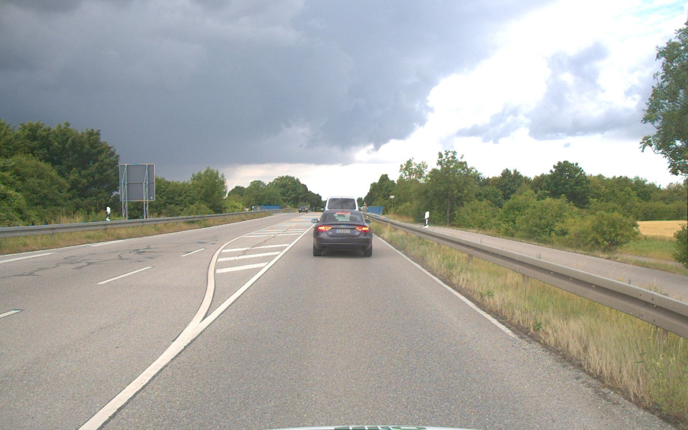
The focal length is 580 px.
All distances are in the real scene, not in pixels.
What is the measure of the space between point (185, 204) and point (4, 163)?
1990 cm

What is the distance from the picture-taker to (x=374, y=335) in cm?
689

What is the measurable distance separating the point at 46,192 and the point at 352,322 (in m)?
35.8

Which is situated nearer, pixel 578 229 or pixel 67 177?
pixel 578 229

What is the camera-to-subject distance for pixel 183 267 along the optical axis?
1424 cm

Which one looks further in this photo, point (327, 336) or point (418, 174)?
point (418, 174)

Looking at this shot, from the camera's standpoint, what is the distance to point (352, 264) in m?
15.2

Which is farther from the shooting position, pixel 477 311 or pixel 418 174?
pixel 418 174

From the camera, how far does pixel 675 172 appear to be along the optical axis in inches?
588

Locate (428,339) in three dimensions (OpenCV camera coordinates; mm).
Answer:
(913, 1405, 6670)

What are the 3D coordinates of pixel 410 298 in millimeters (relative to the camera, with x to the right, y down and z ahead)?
(1030, 1391, 9720)

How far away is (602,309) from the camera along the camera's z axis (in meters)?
7.33

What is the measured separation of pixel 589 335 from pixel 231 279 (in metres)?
7.55

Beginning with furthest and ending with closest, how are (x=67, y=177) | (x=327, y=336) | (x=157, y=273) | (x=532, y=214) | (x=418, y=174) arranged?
(x=418, y=174) > (x=67, y=177) > (x=532, y=214) > (x=157, y=273) > (x=327, y=336)

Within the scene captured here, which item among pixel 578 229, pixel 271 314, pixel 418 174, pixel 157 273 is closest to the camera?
pixel 271 314

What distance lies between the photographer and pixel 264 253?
60.1 ft

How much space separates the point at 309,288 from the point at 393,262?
5.45 metres

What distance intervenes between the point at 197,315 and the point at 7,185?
32212 mm

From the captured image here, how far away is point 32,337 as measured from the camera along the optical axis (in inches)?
264

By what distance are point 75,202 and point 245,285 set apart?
3848cm

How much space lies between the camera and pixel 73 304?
8.87 metres

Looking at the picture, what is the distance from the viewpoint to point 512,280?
976 centimetres

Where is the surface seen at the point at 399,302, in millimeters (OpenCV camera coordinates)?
(791, 1395, 9301)
